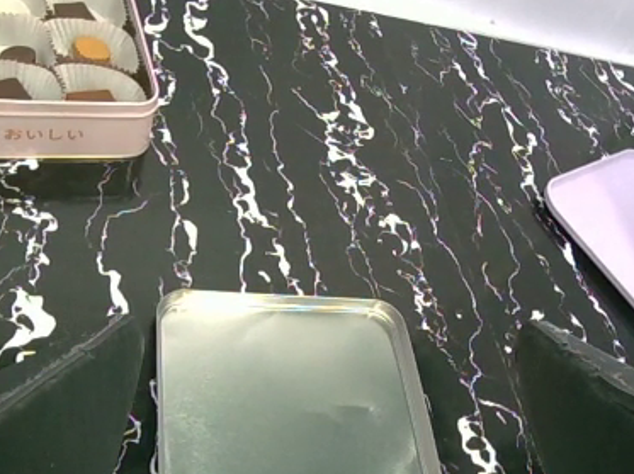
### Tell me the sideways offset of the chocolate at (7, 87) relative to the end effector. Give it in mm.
left: 243 mm

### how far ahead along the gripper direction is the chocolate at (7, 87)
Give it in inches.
~12.8 in

